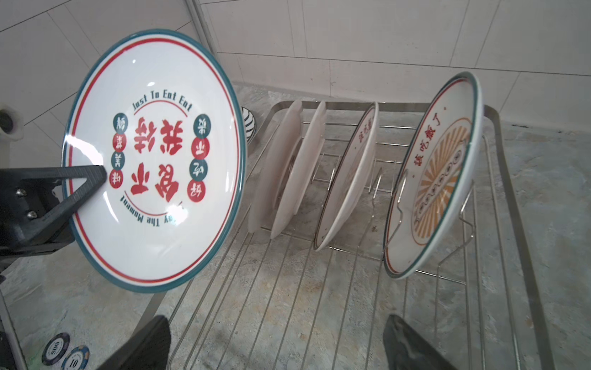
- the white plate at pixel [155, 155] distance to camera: 0.201m
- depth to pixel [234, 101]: 0.163m
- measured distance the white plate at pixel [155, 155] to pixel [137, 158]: 0.022m
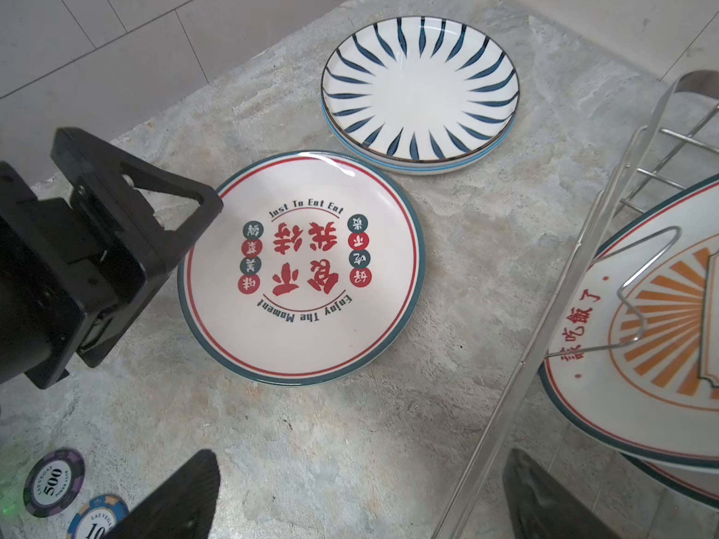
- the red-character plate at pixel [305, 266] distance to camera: 0.266m
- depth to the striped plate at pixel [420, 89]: 0.350m
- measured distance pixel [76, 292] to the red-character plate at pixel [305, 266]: 0.162m
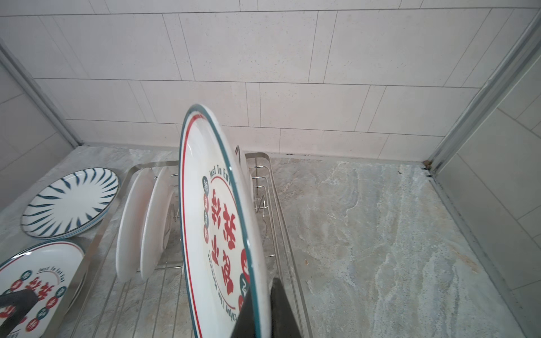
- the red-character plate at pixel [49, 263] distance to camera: 0.397m
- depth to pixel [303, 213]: 0.459m
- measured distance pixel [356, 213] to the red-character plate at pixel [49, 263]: 0.680m
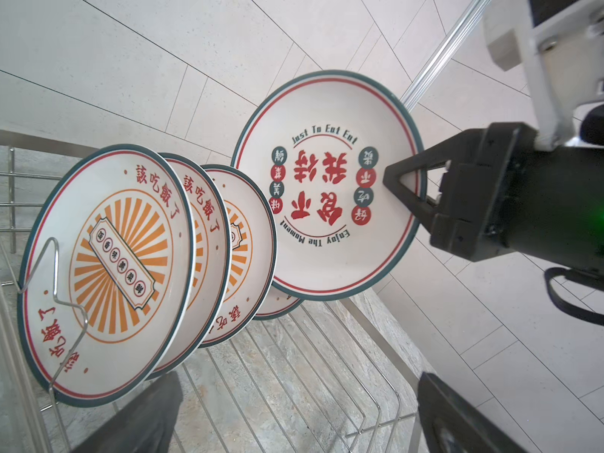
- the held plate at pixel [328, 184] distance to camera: 0.255m
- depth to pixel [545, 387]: 0.532m
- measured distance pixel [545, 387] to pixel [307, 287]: 0.647m
